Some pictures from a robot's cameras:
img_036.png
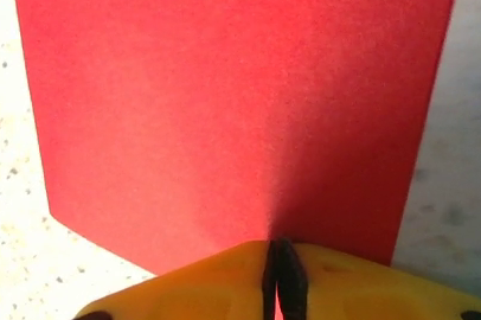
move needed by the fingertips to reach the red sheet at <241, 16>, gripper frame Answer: The arm brings its fingertips to the red sheet at <241, 16> by translating the gripper 0.008 m to the left, 0.049 m up and 0.007 m forward.
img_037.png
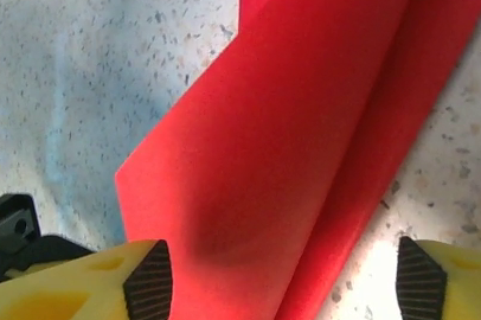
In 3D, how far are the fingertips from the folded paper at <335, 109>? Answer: The distance separating the folded paper at <335, 109> from the fingertips is 0.033 m.
